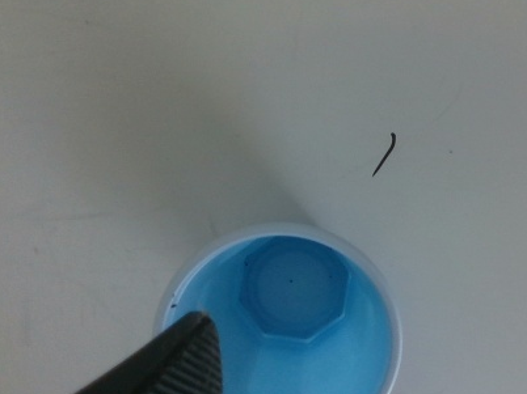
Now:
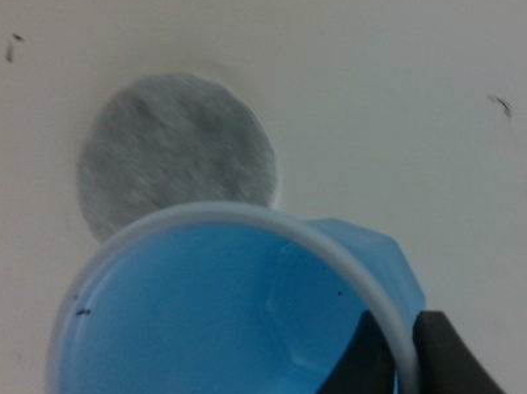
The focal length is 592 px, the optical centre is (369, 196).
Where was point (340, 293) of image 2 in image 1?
moved
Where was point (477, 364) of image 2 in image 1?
on the gripper
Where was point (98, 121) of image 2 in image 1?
out of view
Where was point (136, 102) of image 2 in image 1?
out of view
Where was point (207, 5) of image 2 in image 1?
out of view
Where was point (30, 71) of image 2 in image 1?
out of view
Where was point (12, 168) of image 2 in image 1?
out of view
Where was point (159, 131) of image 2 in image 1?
out of view
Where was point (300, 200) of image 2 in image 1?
out of view
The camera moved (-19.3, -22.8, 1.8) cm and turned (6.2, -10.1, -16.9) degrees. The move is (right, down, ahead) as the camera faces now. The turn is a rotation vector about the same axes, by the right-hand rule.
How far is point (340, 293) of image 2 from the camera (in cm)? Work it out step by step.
Same point in image 1: it moved, so can't triangulate
Depth ≈ 17.4 cm
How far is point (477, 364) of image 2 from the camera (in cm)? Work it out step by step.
Same point in image 1: it moves with the camera, so can't triangulate
Depth ≈ 9.3 cm
